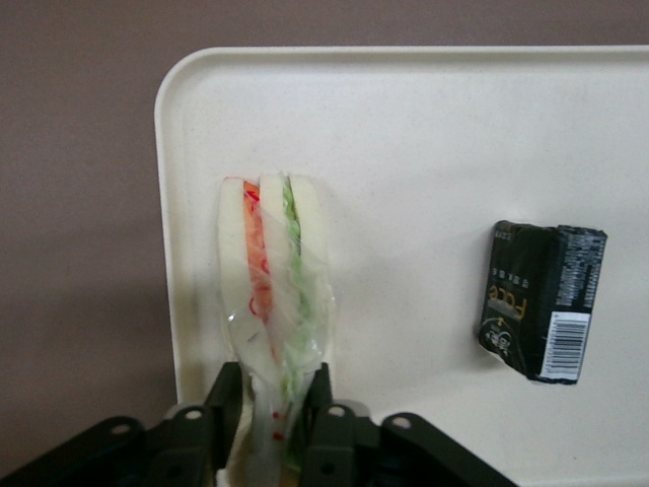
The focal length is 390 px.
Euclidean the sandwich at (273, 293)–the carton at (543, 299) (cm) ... 12
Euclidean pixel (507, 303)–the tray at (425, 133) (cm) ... 10
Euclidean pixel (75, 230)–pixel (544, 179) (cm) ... 26
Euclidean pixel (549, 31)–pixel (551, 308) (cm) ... 15
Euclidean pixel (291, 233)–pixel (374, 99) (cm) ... 9
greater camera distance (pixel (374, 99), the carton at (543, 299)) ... pixel (374, 99)
